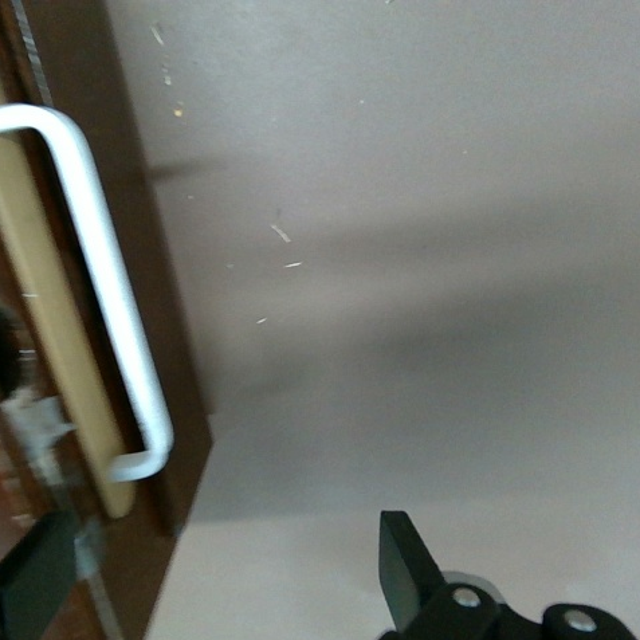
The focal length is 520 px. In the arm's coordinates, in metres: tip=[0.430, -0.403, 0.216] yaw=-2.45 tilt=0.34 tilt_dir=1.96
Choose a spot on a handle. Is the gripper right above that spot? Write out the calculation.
Handle: pixel (61, 133)
Where the gripper would land: (277, 290)
Offset right in the image ≈ -0.069 m
Offset up in the image ≈ 0.114 m
Image right, in the arm's axes = (cos(yaw), sin(yaw)) = (cos(-2.45), sin(-2.45)) = (-0.770, -0.638)
Image up, in the arm's axes = (-sin(yaw), cos(yaw)) = (0.638, -0.770)
Move = offset right · image right + offset up · image up = -0.069 · (-0.770, -0.638) + 0.114 · (0.638, -0.770) = (0.126, -0.044) m
Goal = tip + move = (0.430, -0.403) + (0.126, -0.044) = (0.556, -0.447) m
Length of the move = √(0.126² + (-0.044)²) = 0.133 m
Lined up (within 0.02 m)? 0.133 ≥ 0.02, so no
